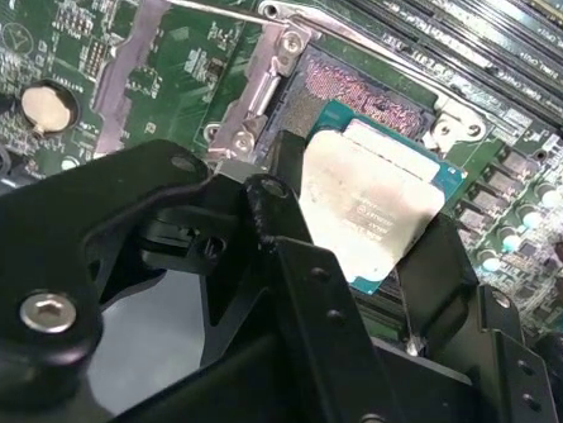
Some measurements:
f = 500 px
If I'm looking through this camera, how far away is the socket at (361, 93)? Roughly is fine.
20 cm

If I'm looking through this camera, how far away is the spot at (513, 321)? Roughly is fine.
11 cm

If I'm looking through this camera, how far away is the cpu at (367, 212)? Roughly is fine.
15 cm

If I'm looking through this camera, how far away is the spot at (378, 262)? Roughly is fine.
16 cm

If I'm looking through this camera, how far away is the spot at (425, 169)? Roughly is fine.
14 cm

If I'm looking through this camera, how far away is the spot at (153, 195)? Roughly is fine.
10 cm

